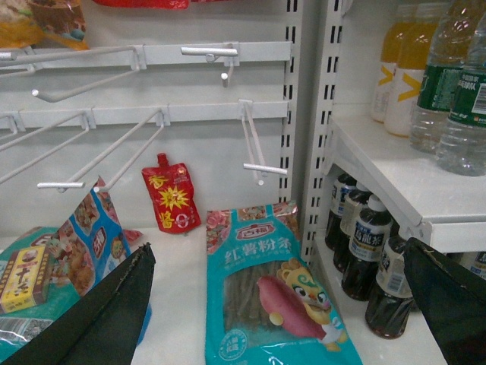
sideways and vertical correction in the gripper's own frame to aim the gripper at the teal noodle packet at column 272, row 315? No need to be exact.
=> 2 cm to the right, 30 cm down
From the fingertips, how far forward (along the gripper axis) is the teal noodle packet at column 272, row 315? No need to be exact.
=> 21 cm
